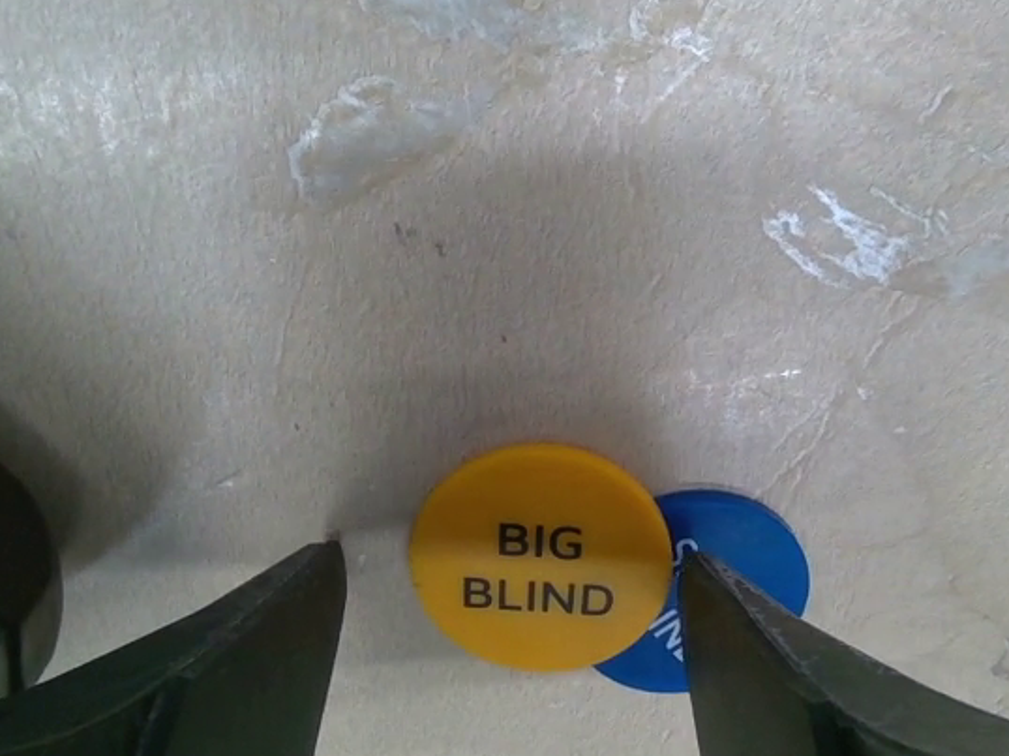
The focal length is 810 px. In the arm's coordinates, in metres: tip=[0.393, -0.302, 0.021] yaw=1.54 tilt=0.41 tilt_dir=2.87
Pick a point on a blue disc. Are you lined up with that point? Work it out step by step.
Blue disc: pixel (724, 526)
Where the gripper would land: (510, 558)
Offset right in the picture: about 0.042 m
Offset up in the picture: about 0.002 m
Picture right, in the arm's axes = (cos(yaw), sin(yaw)) = (cos(1.54), sin(1.54)) = (0.031, 1.000)
Picture up, in the arm's axes = (-sin(yaw), cos(yaw)) = (-1.000, 0.031)
Move = offset right * picture right + offset up * picture up = 0.042 * (0.031, 1.000) + 0.002 * (-1.000, 0.031) = (-0.001, 0.042) m
Goal = tip + move = (0.393, -0.302) + (-0.001, 0.042) = (0.392, -0.260) m
Length of the move = sqrt((-0.001)^2 + 0.042^2) = 0.042 m
Lined up (within 0.02 m)? 0.042 >= 0.02, so no
